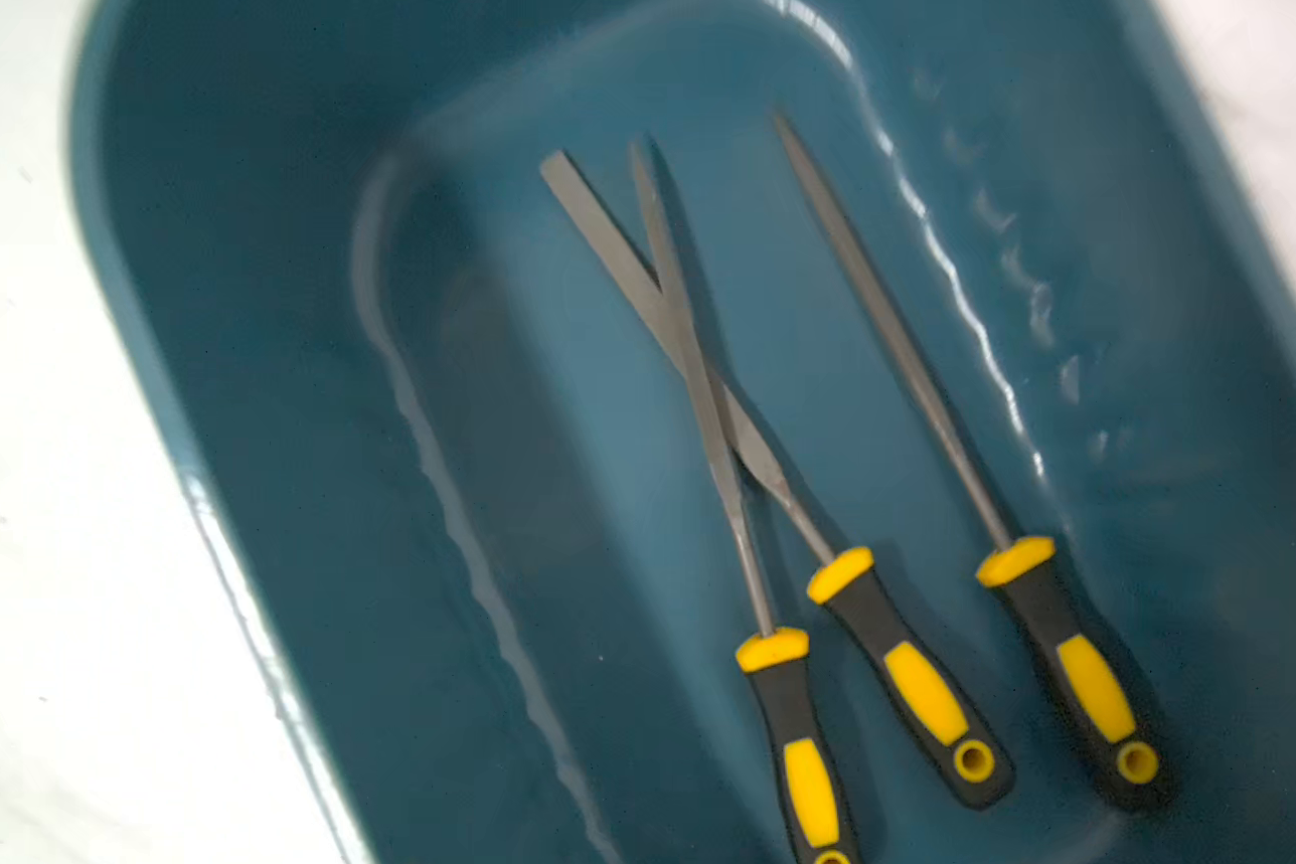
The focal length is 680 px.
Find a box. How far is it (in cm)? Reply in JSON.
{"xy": [235, 448], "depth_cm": 11.5}
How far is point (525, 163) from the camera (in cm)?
16.7
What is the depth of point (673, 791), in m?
0.16
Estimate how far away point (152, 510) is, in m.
0.17
